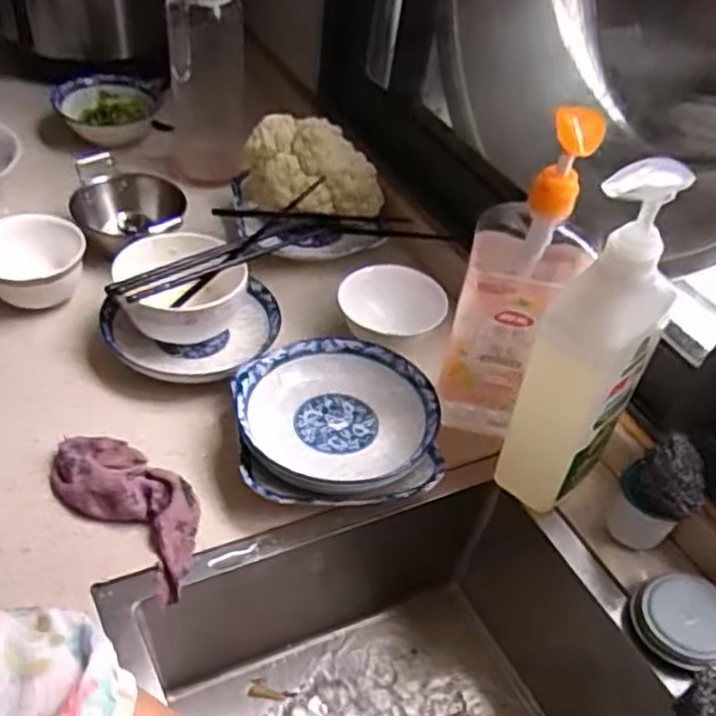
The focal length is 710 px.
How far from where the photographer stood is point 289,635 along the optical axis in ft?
2.251

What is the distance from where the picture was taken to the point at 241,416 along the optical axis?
62.1cm

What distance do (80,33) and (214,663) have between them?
93.4 centimetres

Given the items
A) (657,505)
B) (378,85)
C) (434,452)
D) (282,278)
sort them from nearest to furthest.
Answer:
1. (657,505)
2. (434,452)
3. (282,278)
4. (378,85)

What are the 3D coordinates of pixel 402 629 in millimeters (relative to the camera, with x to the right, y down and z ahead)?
(48, 296, 724)

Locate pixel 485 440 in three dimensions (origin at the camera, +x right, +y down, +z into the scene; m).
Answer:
(0.121, 0.088, 0.702)

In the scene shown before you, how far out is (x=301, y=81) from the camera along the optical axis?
3.681 feet

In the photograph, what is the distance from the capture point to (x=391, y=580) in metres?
0.723

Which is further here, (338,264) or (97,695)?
(338,264)

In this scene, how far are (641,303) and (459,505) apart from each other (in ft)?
0.801

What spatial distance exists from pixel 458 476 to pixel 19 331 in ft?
1.574

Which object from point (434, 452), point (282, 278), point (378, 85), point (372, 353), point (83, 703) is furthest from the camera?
point (378, 85)

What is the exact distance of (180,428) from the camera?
26.32 inches

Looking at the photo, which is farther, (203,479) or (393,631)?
(393,631)

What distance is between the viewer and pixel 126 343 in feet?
2.379

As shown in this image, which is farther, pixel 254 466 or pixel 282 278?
pixel 282 278

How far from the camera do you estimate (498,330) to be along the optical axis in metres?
0.632

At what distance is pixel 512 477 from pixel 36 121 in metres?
0.870

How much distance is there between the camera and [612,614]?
1.914 ft

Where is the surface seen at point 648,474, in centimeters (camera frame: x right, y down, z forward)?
(22.5, 9.9, 57.1)

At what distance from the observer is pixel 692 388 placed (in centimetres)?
62.3

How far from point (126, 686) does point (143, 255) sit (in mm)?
540

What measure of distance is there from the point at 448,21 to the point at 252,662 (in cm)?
77.5
